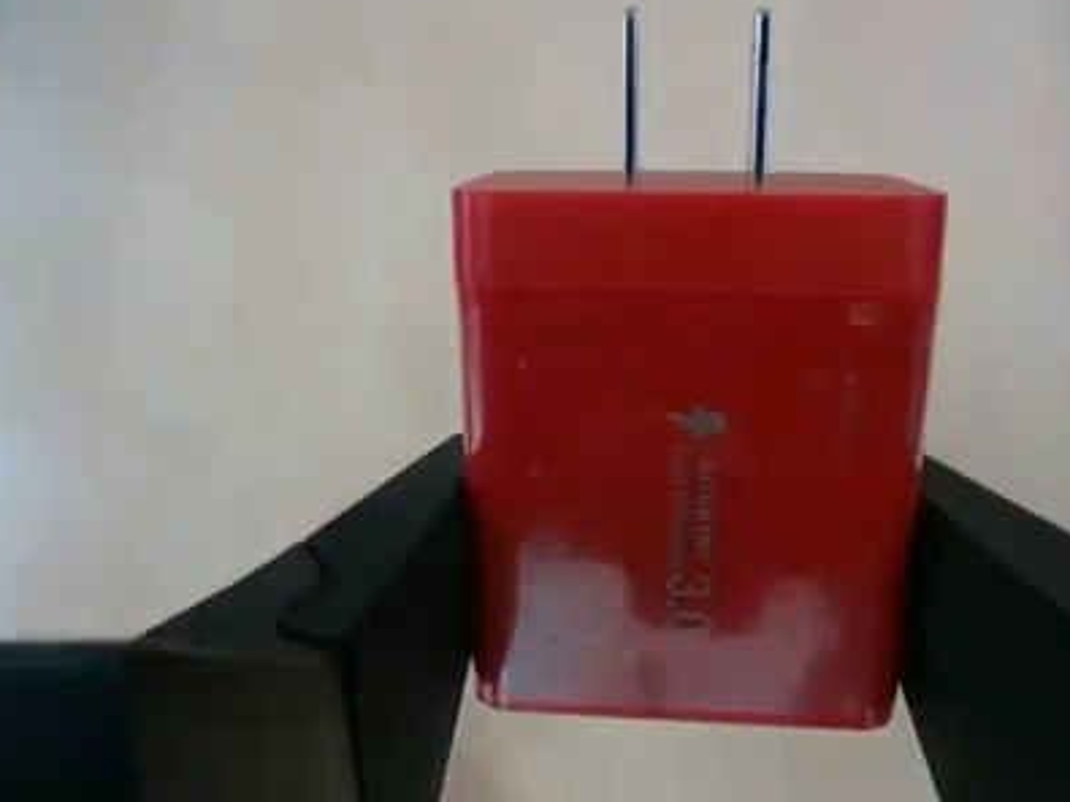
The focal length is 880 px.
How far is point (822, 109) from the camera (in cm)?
17.8
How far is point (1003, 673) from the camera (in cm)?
7.2
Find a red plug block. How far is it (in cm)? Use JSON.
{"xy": [692, 451], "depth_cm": 8.2}
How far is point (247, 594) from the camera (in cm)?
6.6
